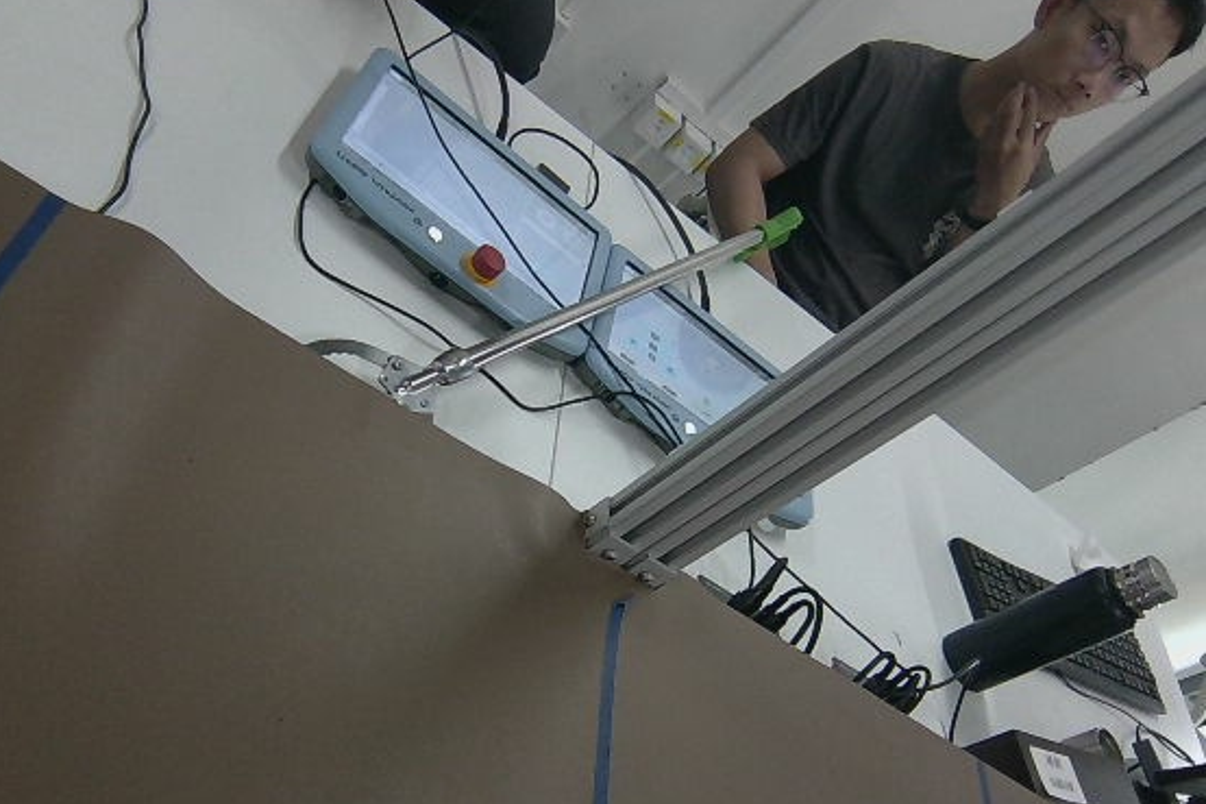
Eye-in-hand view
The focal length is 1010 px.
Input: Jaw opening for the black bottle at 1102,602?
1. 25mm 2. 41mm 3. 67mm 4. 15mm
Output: 3
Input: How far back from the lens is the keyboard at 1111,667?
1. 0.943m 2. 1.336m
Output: 2
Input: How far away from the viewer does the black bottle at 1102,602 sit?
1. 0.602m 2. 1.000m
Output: 2
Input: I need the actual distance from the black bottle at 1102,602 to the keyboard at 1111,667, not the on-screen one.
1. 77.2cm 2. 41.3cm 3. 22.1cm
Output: 2
